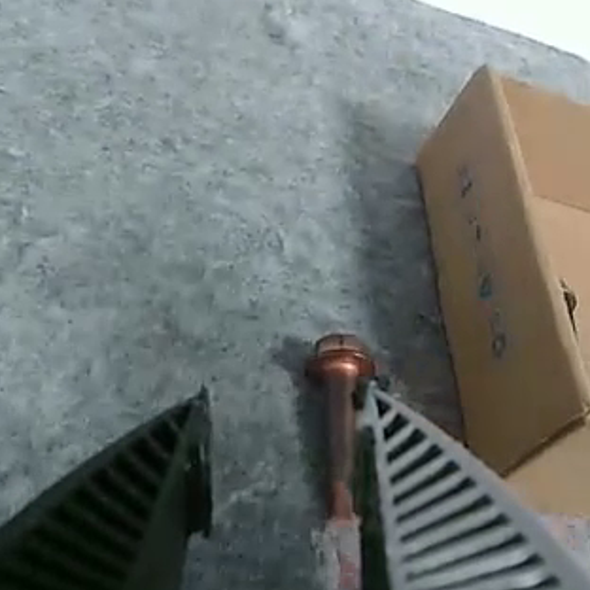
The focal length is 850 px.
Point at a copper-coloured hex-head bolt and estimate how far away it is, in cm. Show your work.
Position in the image: (337, 362)
Edge pixels: (341, 333), (341, 519)
Size in the image = 519 - 333 = 186 px
Actual size ≈ 5.6 cm
Distance = focal length × actual size / size in the image = 850 × 5.6 / 186 = 25.6 cm
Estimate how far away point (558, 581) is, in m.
0.087
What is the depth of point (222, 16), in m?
0.388
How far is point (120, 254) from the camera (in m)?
0.268
